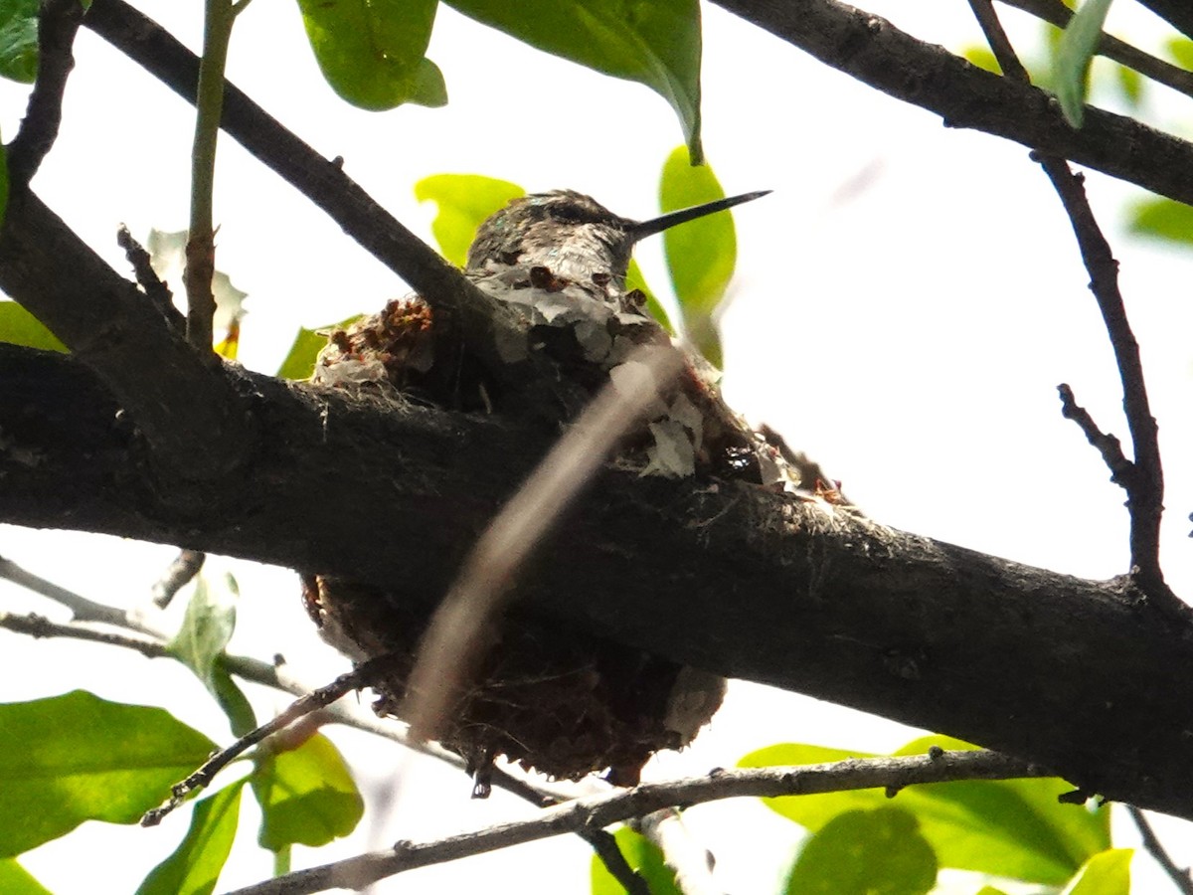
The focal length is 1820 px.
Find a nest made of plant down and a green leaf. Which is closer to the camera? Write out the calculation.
Nest made of plant down: at (530, 654), depth ~ 19.4 cm
Green leaf: at (697, 249), depth ~ 24.6 cm
Comparison: 19.4 < 24.6
Answer: nest made of plant down
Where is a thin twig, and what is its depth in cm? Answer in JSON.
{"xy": [1134, 389], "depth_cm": 18.5}
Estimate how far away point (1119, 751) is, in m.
0.190
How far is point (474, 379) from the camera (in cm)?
19.3
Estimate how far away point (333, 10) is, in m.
0.184
